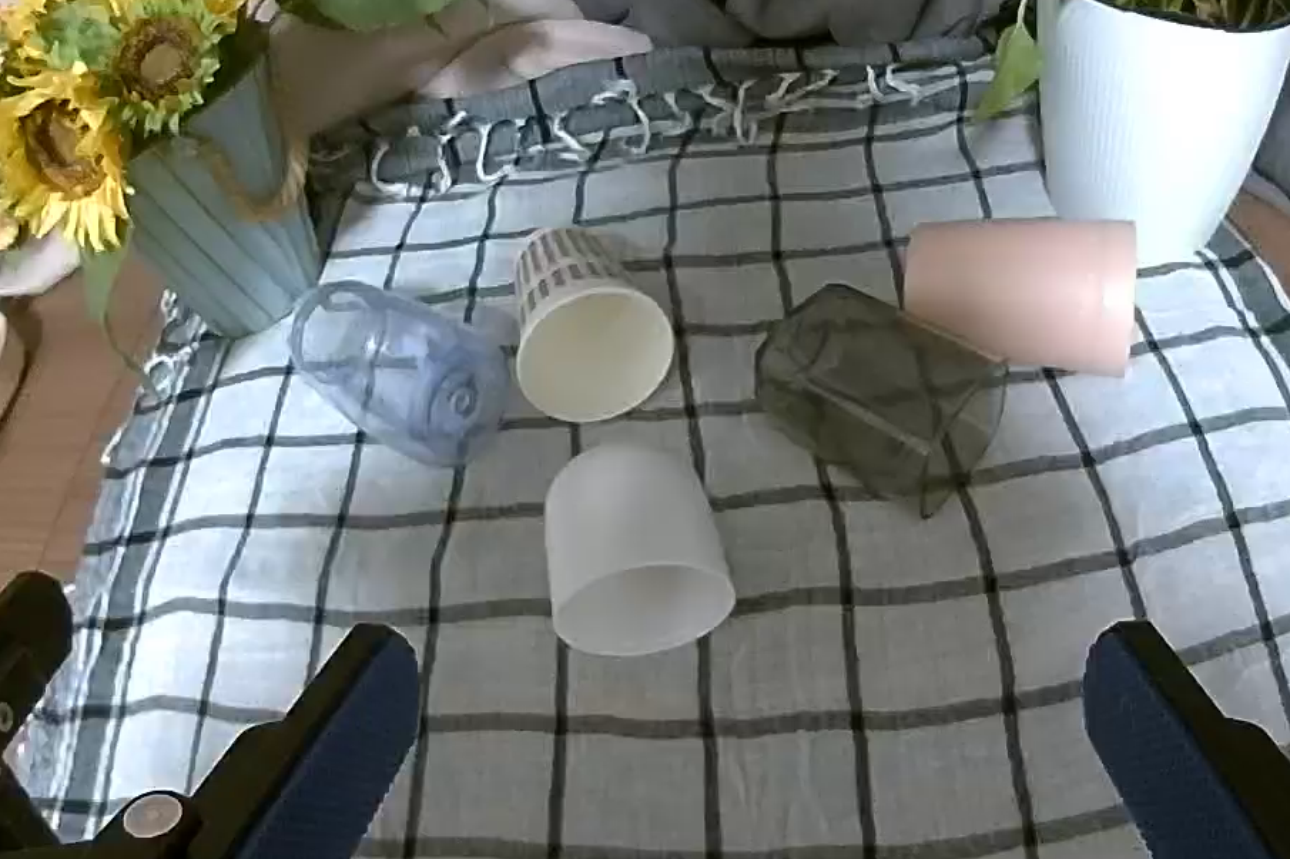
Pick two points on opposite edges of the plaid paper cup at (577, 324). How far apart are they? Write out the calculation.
Real span ≈ 7.0 cm
Endpoints: (520, 326), (671, 323)
Span in pixels = √((671 - 520)² + (326 - 323)²) = 151 px
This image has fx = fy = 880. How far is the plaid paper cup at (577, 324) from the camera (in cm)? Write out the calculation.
Distance = focal length · real span / span in pixels = 880 · 7.0 / 151 = 40.8 cm
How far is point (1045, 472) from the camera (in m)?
0.376
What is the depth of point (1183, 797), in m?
0.079
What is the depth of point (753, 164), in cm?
54.9
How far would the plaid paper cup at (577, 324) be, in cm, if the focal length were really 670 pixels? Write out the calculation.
Distance = focal length · real span / span in pixels = 670 · 7.0 / 151 = 31.1 cm
